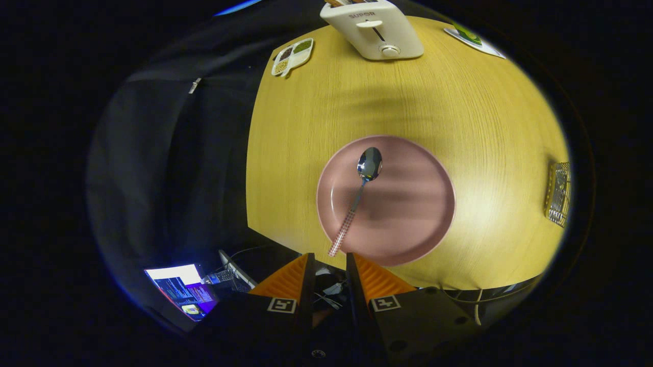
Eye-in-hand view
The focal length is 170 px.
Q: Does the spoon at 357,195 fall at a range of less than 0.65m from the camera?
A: Yes.
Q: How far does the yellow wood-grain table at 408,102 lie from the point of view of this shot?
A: 0.208m.
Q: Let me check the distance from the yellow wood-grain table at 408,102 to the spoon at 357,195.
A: 0.194m.
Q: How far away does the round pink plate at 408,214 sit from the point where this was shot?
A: 0.223m.
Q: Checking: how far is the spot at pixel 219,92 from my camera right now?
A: 0.587m.
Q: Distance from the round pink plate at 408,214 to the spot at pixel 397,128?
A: 0.150m.
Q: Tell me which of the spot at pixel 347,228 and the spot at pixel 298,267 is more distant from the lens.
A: The spot at pixel 347,228.
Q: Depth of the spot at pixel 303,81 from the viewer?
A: 0.332m.
